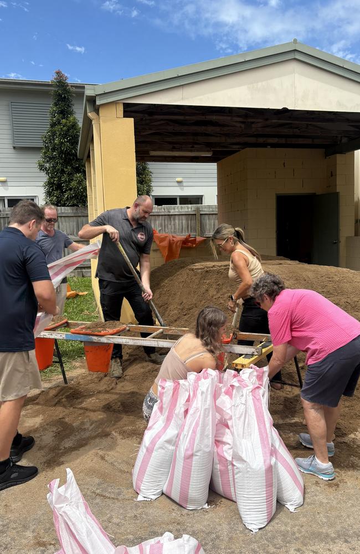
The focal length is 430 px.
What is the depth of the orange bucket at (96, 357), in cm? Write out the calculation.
Edges: (97, 343), (97, 372)
Actual size ≈ 26.5 cm
Size in the image = 372 - 343 = 29 px
Distance = focal length * actual size / size in the image = 430 * 26.5 / 29 = 392.9 cm
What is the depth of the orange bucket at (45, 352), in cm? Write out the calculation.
Edges: (41, 337), (41, 371)
Actual size ≈ 33.9 cm
Size in the image = 371 - 337 = 34 px
Distance = focal length * actual size / size in the image = 430 * 33.9 / 34 = 428.7 cm
